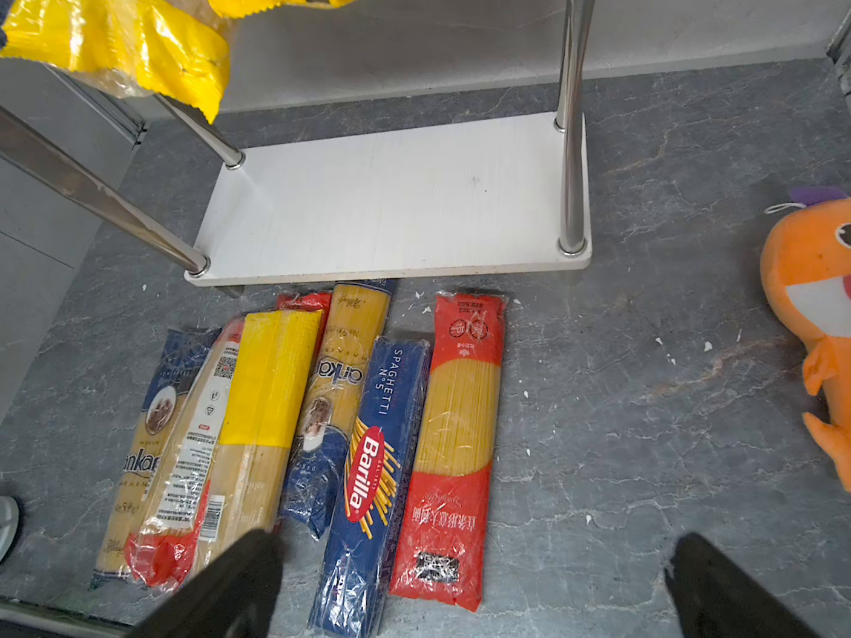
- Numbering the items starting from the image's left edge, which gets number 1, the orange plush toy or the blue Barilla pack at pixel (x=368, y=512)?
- the blue Barilla pack
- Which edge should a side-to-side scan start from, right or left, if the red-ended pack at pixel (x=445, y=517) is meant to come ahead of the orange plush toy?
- left
